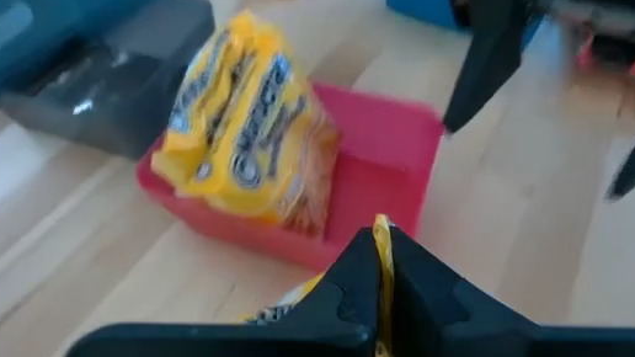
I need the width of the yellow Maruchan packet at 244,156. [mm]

121

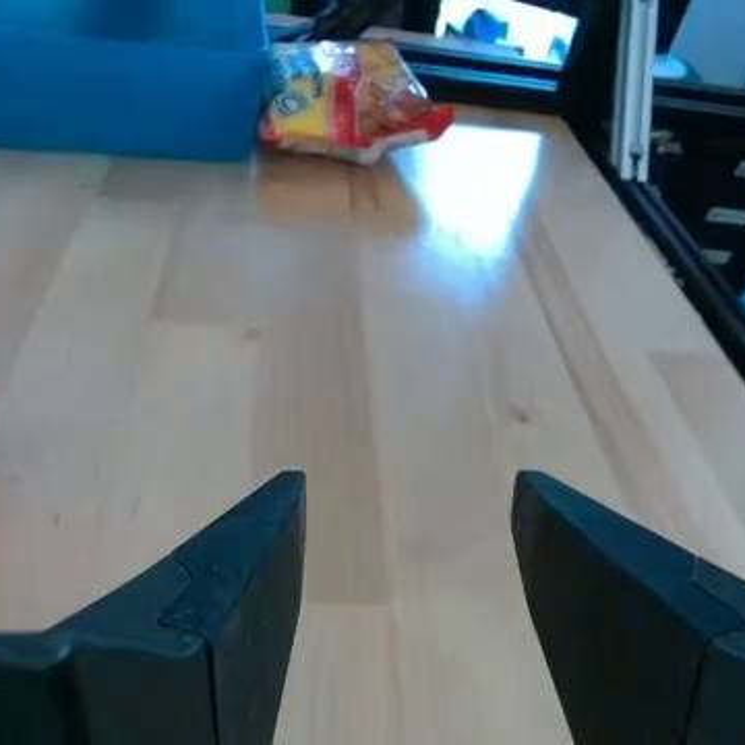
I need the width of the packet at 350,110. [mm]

110

